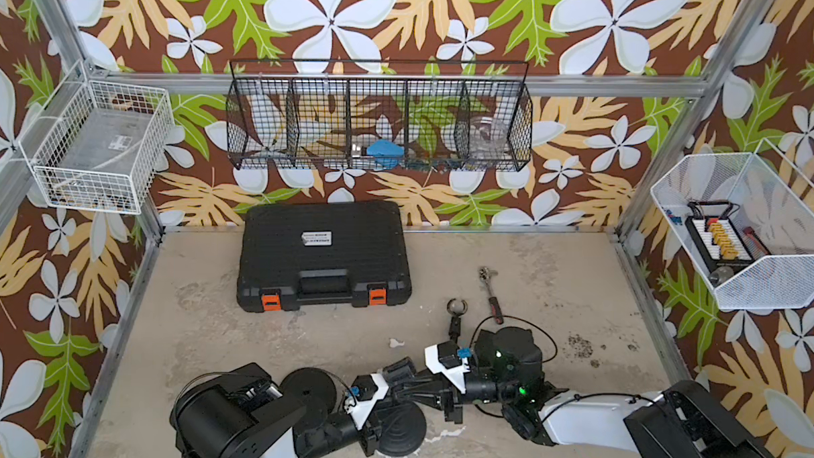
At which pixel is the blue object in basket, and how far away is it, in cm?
(387, 154), 96.5 cm
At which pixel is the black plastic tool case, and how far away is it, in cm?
(292, 254), 108.7 cm
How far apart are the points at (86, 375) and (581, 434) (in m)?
0.903
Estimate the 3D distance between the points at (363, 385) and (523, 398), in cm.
24.0
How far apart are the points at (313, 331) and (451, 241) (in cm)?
41.9
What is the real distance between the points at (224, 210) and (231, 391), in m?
0.764
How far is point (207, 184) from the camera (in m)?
1.169
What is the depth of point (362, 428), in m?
0.784
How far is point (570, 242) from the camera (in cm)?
122.4
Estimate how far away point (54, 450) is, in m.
0.874
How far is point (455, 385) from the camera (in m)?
0.740
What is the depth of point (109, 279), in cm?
106.6
